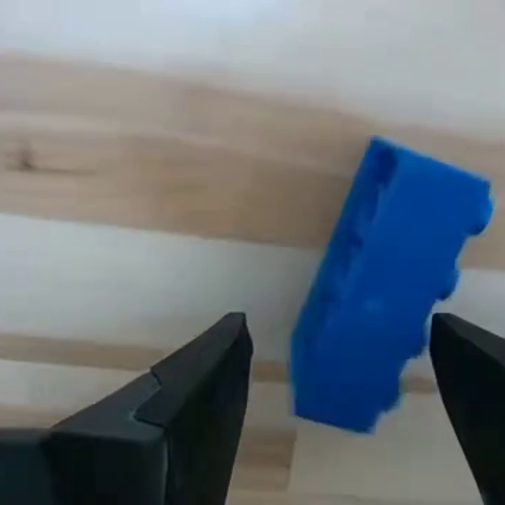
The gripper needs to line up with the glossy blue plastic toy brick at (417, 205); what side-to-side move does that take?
Roughly 1.3 cm to the right for the glossy blue plastic toy brick at (417, 205).
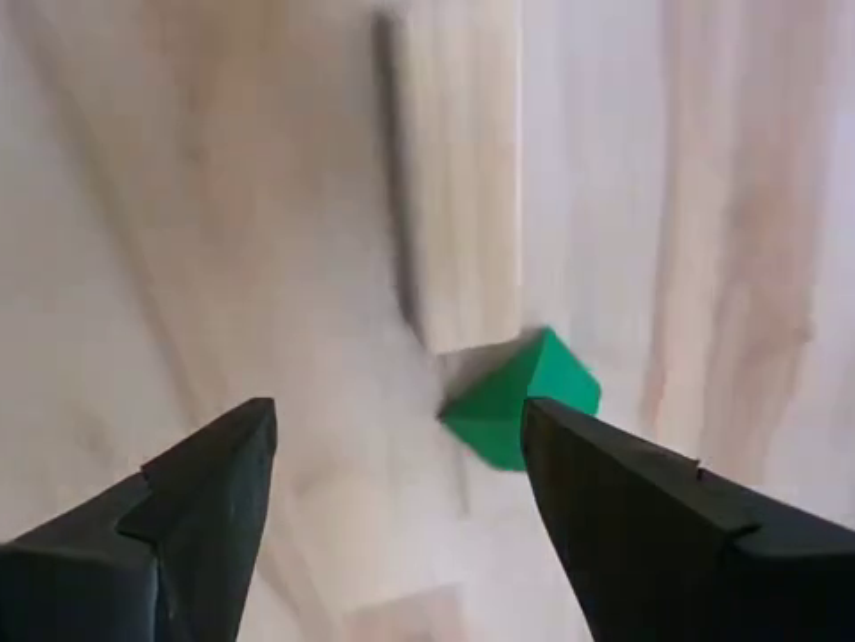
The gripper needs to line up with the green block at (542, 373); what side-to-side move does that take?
Roughly 4.0 cm to the right for the green block at (542, 373).
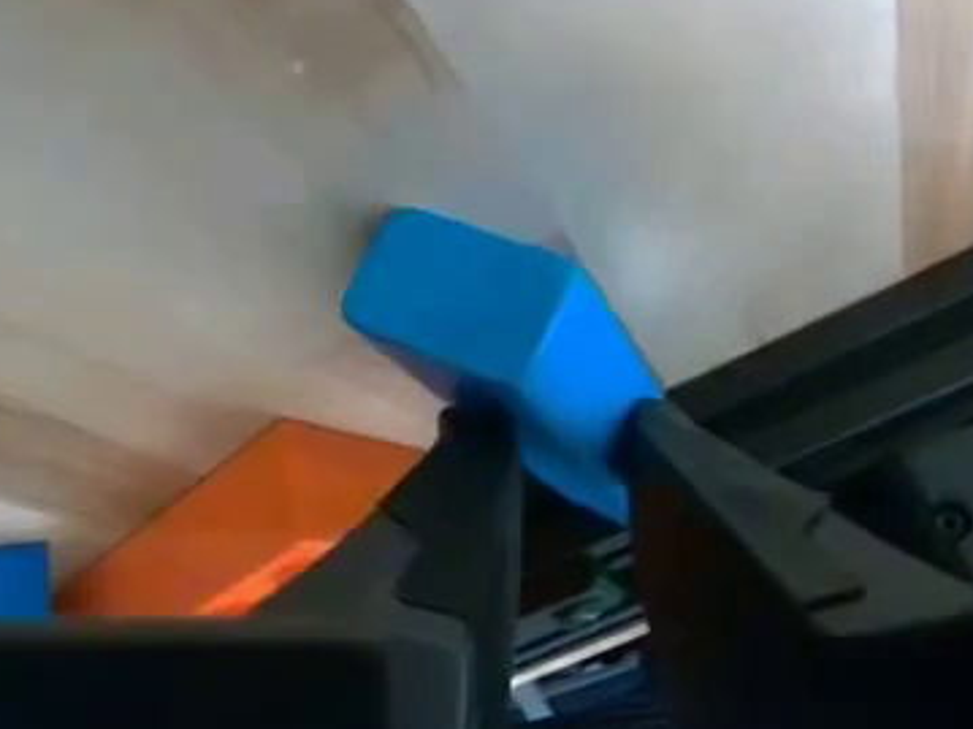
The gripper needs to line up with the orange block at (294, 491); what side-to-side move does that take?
Roughly 3.7 cm to the left for the orange block at (294, 491).
